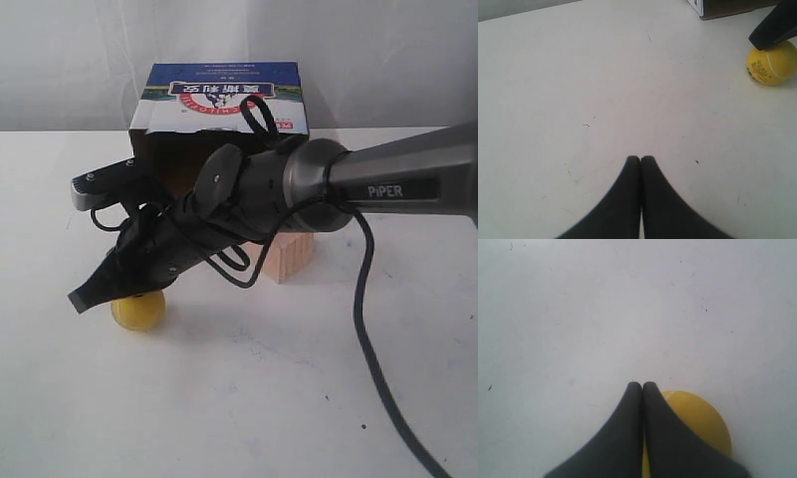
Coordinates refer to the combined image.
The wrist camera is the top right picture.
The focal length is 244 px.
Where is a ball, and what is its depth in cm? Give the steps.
Pixel: (771, 62)
Endpoints: (769, 48), (776, 84)
Size in the image = √((776 - 769)² + (84 - 48)²) = 37 px
True size ≈ 4.5 cm
Depth = focal length × true size / size in the image = 244 × 4.5 / 37 = 29.7 cm
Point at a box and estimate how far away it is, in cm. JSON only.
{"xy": [726, 7], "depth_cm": 44.8}
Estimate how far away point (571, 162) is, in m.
0.260
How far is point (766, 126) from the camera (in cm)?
26.4
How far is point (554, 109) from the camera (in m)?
0.325
